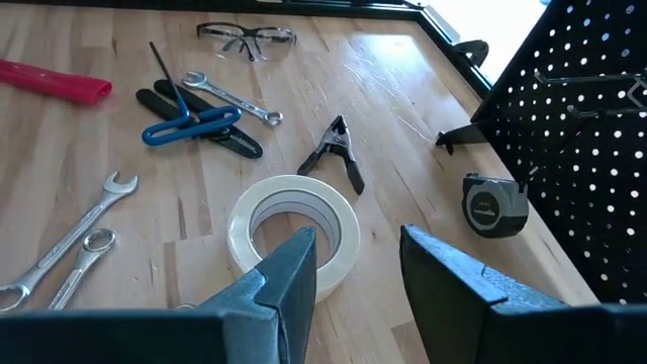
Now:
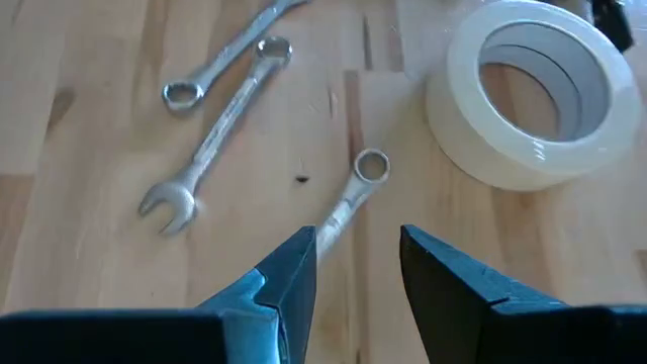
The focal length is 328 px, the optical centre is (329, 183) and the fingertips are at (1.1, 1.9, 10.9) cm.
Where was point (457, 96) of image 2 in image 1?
[235, 253]
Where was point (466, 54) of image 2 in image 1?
[241, 220]
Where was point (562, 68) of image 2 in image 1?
[318, 211]
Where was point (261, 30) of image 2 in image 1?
[88, 225]
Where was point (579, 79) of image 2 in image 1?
[328, 218]
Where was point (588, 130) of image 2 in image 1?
[333, 254]
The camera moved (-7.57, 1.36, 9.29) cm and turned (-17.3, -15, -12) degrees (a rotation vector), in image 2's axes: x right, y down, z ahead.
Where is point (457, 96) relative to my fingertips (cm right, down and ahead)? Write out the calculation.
In image 1: (235, 253)
Lens distortion: small
Without the rotation = (235, 253) rotated by (17.3, 15, 12) degrees = (322, 141)
Shift in x = 322 - 457 = -135 px
Pixels from centre = 322 - 329 = -7 px
Depth = (focal length * move right - pixels from centre * move ahead) / shift = (328 * (-7.57) - (-7) * 9.29) / (-135) = (-2482.96 - (-65.03)) / (-135) = -2417.93 / (-135) = 17.9 cm
Right of the camera = (x - centre x) * depth / focal length = (457 - 329) * 17.9 / 328 = 7.0 cm
Down from the camera = (y - centre y) * depth / focal length = (96 - 183) * 17.9 / 328 = -4.7 cm
From the fingertips = (right, down, depth) - fingertips = (7.0, -4.7, 17.9) - (1.1, 1.9, 10.9) = (5.9, -6.6, 7.0) cm
Between the fingers? no
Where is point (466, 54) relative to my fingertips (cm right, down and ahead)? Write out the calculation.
In image 1: (241, 220)
Lens distortion: small
Without the rotation = (241, 220) rotated by (17.3, 15, 12) degrees = (333, 111)
Shift in x = 333 - 466 = -133 px
Pixels from centre = 333 - 329 = 4 px
Depth = (focal length * move right - pixels from centre * move ahead) / shift = (328 * (-7.57) - 4 * 9.29) / (-133) = (-2482.96 - 37.16) / (-133) = -2520.12 / (-133) = 18.9 cm
Right of the camera: about 8.0 cm
Down from the camera: about -7.6 cm
From the fingertips = (right, down, depth) - fingertips = (8.0, -7.6, 18.9) - (1.1, 1.9, 10.9) = (6.9, -9.5, 8.0) cm
Between the fingers? no
